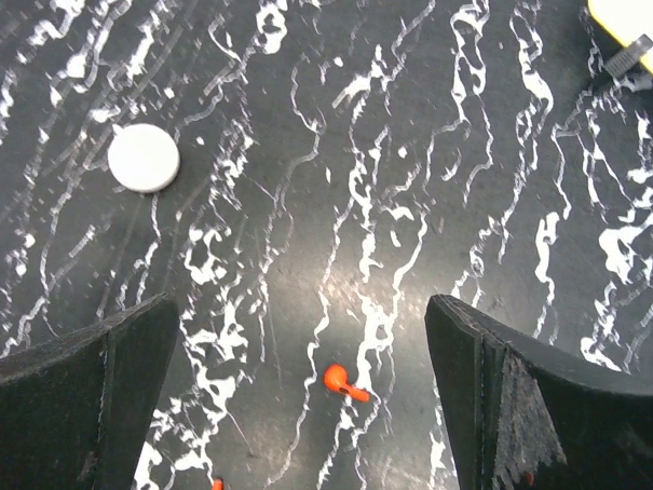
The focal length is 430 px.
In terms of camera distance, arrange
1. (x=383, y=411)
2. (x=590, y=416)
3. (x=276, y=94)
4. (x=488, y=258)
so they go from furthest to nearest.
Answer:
(x=276, y=94) > (x=488, y=258) > (x=383, y=411) > (x=590, y=416)

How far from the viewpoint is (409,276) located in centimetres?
30.7

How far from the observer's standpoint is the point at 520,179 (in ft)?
1.055

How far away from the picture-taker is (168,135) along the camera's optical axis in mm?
314

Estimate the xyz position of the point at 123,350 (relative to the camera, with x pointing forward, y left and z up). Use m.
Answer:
(0.105, 0.051, -0.026)

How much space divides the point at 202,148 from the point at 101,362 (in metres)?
0.257

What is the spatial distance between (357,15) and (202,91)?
0.141 meters

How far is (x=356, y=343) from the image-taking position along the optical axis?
0.298 m

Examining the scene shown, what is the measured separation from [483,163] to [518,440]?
27.4 cm

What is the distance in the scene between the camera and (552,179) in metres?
0.321

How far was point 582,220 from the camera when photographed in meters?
0.315

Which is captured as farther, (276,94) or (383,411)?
(276,94)

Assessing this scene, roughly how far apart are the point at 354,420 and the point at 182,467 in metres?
0.121

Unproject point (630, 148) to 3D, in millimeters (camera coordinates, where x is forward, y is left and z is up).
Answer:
(326, -234, 74)

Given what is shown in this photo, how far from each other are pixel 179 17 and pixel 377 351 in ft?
1.012

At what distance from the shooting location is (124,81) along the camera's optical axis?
0.338m

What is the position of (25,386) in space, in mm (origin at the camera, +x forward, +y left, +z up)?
(70, 51, -24)

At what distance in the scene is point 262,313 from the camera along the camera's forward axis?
30.2 centimetres

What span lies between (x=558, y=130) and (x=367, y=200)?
0.524 feet

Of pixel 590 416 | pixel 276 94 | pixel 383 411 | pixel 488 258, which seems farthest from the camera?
pixel 276 94

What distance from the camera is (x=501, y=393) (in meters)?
0.090

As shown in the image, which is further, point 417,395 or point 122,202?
point 122,202

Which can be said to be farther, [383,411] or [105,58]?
[105,58]
